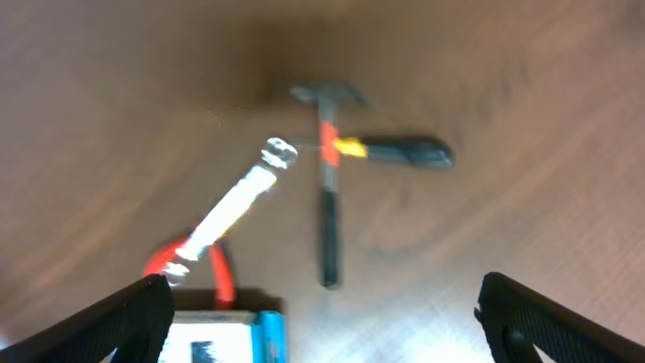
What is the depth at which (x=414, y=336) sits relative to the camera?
0.287 m

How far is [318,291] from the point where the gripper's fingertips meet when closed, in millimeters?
212

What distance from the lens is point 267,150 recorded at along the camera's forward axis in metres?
0.309

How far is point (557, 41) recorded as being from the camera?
0.294 meters

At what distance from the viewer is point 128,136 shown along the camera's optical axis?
32.1 cm

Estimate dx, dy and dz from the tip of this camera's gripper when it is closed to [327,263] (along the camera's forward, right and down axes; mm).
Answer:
(202, 7, 41)

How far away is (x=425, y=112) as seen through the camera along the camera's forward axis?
299 mm

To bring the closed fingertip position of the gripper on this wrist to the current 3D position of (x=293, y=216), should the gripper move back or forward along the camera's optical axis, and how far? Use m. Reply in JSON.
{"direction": "forward", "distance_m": 0.208}

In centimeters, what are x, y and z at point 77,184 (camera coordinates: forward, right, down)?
(32.2, -24.1, 0.4)

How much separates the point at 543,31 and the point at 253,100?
0.275 m

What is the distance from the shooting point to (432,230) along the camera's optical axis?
292 millimetres

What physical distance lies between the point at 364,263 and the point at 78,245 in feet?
0.912

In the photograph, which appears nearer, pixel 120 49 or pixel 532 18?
pixel 532 18

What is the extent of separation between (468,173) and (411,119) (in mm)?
70

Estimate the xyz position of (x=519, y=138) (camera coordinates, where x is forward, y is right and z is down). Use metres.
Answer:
(0.291, 0.179, -0.037)

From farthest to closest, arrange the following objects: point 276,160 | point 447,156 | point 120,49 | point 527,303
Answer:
point 120,49
point 276,160
point 447,156
point 527,303

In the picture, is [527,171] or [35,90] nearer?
[527,171]

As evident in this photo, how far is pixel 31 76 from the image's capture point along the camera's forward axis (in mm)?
334

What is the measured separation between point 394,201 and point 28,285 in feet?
1.196

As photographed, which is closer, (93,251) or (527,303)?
(527,303)

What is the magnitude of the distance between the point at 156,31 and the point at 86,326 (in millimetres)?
339

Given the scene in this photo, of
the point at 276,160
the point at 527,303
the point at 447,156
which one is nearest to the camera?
the point at 527,303

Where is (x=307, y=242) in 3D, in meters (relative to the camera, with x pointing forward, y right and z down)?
(0.300, -0.011, 0.057)

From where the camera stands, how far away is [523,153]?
29.0 centimetres

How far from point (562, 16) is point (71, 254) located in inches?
20.33

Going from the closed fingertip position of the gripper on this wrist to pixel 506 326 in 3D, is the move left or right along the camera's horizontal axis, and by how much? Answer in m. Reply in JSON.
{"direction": "right", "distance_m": 0.048}

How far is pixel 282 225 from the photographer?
0.303 m
